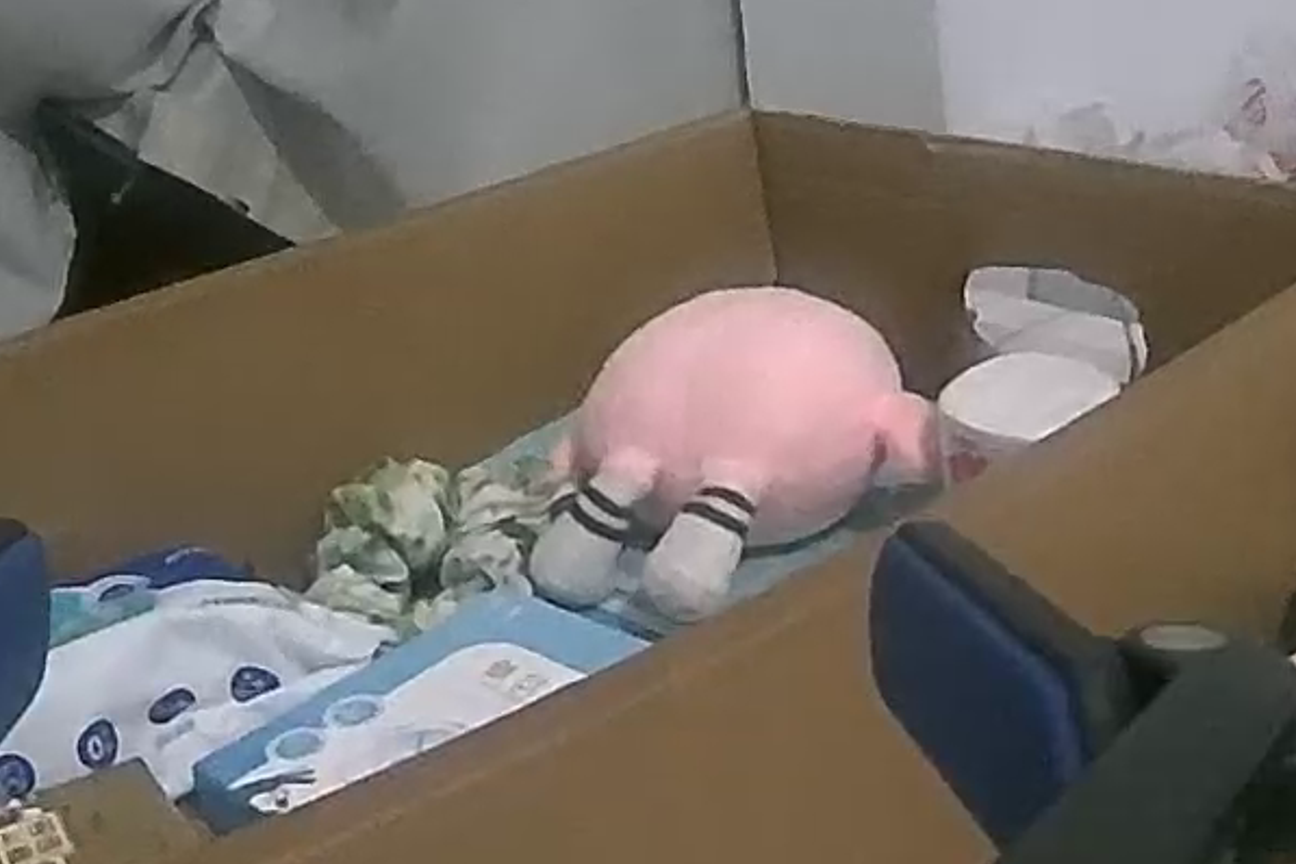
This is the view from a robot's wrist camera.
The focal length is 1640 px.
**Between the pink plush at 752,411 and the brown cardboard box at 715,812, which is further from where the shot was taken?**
The pink plush

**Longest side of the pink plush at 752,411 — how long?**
~12.1 centimetres

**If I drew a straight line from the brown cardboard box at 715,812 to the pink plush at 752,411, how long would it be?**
~21.0 centimetres

